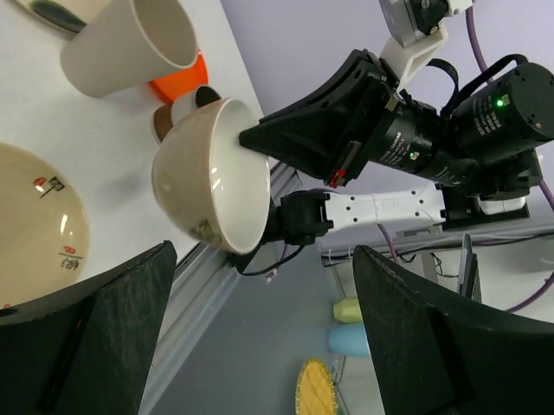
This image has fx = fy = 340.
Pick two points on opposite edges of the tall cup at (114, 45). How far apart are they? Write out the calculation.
Physical size ≈ 14.6 cm
Endpoints: (60, 63), (190, 21)
Apparent size = √((190 − 60)² + (63 − 21)²) = 137 px
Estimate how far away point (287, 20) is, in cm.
71.4
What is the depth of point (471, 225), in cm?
53.1
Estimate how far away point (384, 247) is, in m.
0.862
